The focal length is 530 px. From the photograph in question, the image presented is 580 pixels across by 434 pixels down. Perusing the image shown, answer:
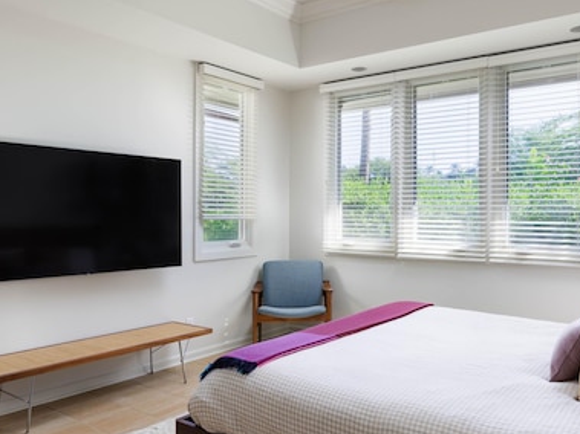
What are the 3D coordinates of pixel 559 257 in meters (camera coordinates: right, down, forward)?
(1.95, 0.29, 3.72)

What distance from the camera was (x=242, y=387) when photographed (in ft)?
7.06

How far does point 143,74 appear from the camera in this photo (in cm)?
410

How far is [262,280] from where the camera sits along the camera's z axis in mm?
4936

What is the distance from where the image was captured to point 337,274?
500 cm

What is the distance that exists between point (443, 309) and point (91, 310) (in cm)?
239

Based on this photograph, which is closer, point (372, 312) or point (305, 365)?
point (305, 365)

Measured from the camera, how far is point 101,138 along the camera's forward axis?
385 centimetres

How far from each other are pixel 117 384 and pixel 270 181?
7.41ft

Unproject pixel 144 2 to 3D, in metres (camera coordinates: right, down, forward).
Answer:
(-0.86, -1.29, 3.34)

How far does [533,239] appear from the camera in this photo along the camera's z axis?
3.85 meters

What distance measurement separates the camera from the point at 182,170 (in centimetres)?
436

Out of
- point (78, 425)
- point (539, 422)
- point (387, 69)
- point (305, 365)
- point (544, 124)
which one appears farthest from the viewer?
point (387, 69)

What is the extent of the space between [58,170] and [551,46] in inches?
136

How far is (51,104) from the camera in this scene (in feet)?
11.7

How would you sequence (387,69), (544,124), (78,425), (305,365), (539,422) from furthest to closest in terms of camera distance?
(387,69) > (544,124) > (78,425) > (305,365) > (539,422)

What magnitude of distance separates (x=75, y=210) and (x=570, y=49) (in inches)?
138

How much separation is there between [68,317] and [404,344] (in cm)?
231

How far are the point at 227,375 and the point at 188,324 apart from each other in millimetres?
2094

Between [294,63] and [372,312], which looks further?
[294,63]

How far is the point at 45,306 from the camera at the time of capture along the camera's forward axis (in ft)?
11.6

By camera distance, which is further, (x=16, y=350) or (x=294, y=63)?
(x=294, y=63)

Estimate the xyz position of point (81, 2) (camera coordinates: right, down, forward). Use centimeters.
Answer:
(-119, -124, 325)
